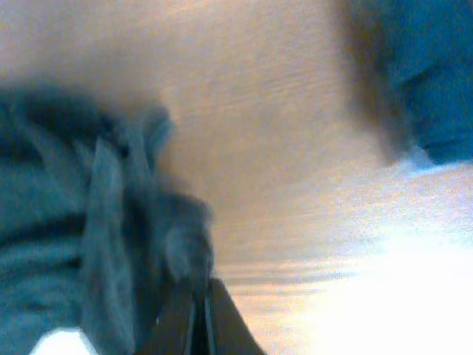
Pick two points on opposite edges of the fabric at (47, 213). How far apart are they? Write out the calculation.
Physical size ≈ 27.8 cm
Edge pixels: (47, 84), (48, 331)
Apparent size = sqrt((48 - 47)^2 + (331 - 84)^2) = 247 px
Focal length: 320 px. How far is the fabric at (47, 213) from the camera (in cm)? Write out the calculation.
Distance = focal length * physical size / apparent size = 320 * 27.8 / 247 = 36.0 cm
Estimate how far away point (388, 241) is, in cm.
27.1
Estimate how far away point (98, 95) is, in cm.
35.2
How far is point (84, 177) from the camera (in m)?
0.340
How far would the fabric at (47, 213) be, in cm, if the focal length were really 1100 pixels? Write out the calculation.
Distance = focal length * physical size / apparent size = 1100 * 27.8 / 247 = 123.8 cm
